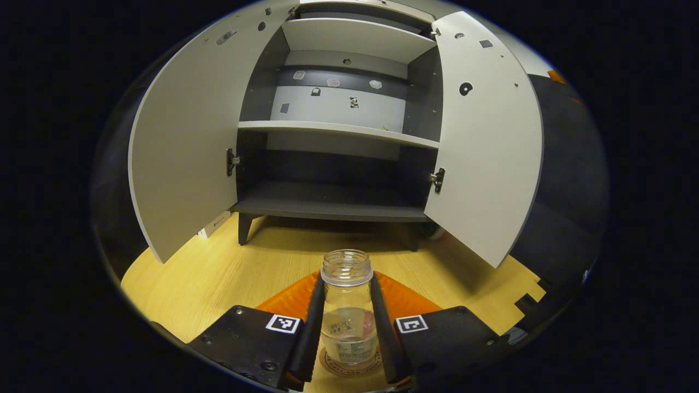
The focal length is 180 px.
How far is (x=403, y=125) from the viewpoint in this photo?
1.846ft

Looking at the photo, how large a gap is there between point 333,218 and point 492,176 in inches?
12.18

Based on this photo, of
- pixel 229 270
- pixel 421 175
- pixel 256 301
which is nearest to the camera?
pixel 256 301

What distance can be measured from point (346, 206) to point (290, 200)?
0.13 metres

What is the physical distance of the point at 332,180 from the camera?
583 mm

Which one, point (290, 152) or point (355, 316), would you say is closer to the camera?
point (355, 316)

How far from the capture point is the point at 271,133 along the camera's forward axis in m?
0.50

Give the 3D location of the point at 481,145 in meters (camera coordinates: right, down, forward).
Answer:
(0.230, -0.107, 0.224)

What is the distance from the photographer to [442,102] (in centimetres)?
32.4

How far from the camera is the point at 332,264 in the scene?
0.13 metres

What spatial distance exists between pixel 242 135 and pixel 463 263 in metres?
0.69

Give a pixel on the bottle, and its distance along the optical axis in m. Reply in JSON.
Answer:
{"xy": [348, 311], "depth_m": 0.105}

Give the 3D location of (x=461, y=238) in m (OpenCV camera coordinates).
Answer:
(0.209, 0.081, 0.268)

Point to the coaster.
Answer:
(349, 364)

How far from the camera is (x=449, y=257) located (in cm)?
43.3

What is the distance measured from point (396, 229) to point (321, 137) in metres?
0.43

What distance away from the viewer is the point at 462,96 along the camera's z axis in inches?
9.54

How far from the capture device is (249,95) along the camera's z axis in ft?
0.98

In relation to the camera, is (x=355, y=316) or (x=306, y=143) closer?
(x=355, y=316)
